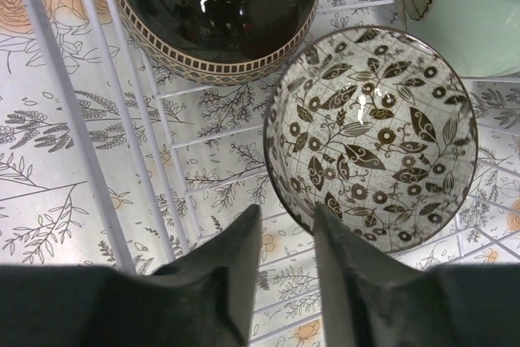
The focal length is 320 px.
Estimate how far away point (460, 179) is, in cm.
17.2
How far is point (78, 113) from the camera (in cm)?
19.2
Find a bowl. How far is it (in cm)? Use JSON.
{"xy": [221, 34], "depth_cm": 14.3}
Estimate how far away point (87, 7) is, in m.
0.186
